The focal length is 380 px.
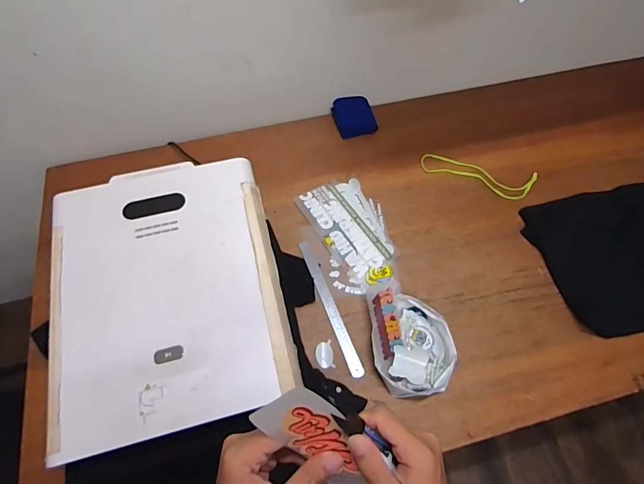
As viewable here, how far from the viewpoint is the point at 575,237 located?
1.008 metres

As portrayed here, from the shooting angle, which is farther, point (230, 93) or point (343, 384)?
point (230, 93)

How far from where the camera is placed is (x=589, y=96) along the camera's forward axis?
4.117ft

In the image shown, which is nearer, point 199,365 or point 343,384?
point 199,365

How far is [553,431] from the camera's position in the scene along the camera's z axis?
4.849ft

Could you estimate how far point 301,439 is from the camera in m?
0.308

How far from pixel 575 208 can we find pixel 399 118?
53.6 cm

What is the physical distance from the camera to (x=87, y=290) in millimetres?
699

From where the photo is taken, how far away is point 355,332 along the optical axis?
84.0 centimetres

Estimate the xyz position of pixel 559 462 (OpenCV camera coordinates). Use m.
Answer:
(0.889, 0.827, 1.438)

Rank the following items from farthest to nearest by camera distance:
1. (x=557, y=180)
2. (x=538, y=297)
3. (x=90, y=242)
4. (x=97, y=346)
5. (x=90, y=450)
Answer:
(x=557, y=180), (x=538, y=297), (x=90, y=242), (x=97, y=346), (x=90, y=450)

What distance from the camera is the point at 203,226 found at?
753 mm

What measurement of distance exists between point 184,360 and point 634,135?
54.15 inches

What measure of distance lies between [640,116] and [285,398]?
1.403m

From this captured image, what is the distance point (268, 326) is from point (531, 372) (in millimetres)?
573

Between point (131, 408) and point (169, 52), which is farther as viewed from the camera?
point (169, 52)

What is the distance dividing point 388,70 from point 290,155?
369mm

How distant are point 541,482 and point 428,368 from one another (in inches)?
41.68

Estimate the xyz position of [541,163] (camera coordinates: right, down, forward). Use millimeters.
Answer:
(619, -220, 1079)

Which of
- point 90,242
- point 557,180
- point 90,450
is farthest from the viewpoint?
point 557,180

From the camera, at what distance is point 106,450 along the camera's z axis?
59.4cm

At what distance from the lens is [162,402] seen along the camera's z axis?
61.7cm

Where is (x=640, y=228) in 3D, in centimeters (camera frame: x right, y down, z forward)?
(80.6, -3.4, 97.1)
